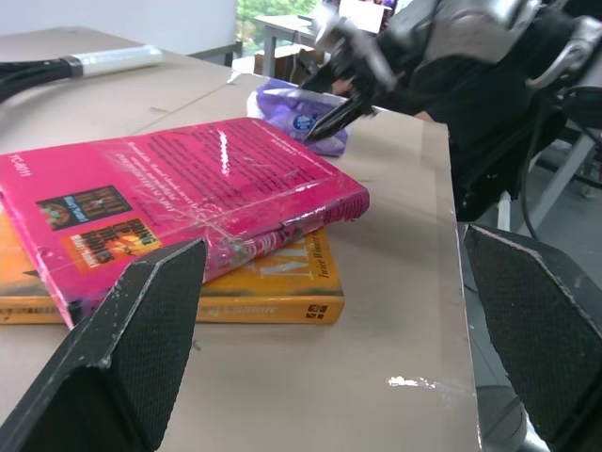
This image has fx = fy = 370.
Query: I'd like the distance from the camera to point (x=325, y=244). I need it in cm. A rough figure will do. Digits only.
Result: 26
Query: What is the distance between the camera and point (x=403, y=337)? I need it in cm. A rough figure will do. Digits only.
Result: 24
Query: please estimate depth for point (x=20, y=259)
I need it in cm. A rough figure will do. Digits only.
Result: 20
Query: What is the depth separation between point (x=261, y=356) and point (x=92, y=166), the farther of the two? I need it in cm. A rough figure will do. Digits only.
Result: 5
